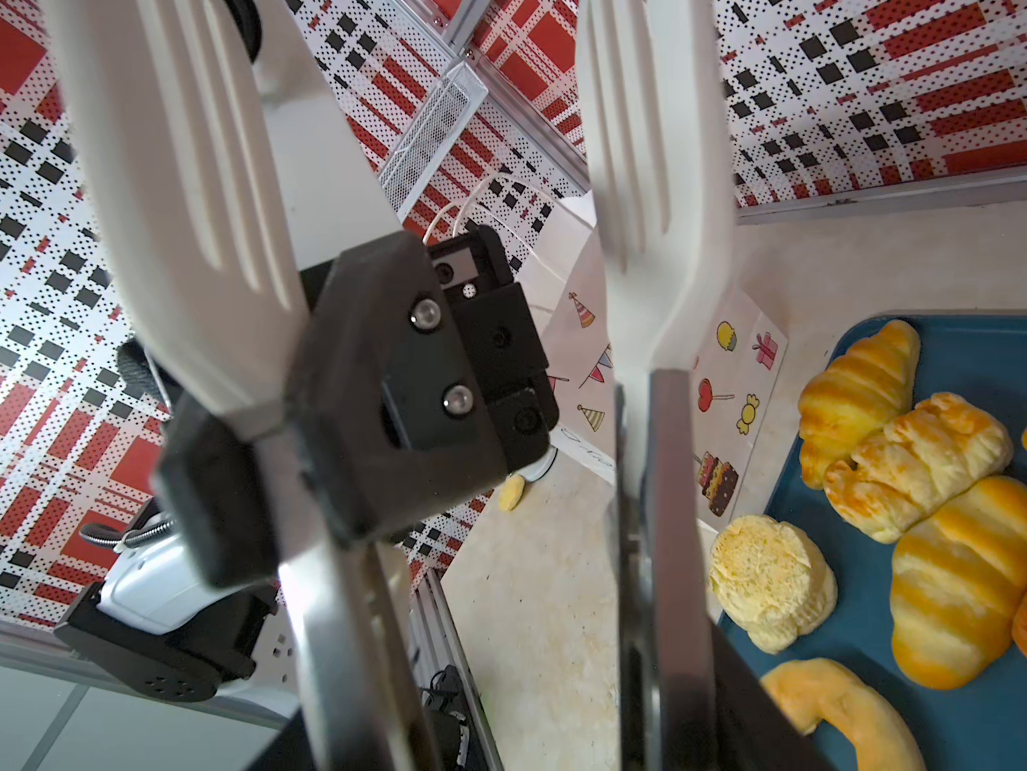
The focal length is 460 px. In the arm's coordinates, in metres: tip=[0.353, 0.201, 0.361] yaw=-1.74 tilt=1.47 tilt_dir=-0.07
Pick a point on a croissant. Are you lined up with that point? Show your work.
Croissant: at (862, 392)
Where the gripper would land if lowered straight down: below the image
Offset right in the image ≈ 0.085 m
Offset up in the image ≈ 0.231 m
Image right, in the arm's axes = (cos(yaw), sin(yaw)) = (cos(-1.74), sin(-1.74)) = (-0.168, -0.986)
Image up, in the arm's axes = (-sin(yaw), cos(yaw)) = (0.986, -0.168)
Move = offset right × image right + offset up × image up = 0.085 × (-0.168, -0.986) + 0.231 × (0.986, -0.168) = (0.213, -0.123) m
New position = tip + move = (0.353, 0.201) + (0.213, -0.123) = (0.566, 0.078) m
Distance to move = √(0.213² + (-0.123)²) = 0.246 m
Lined up (within 0.02 m)? 0.246 ≥ 0.02, so no
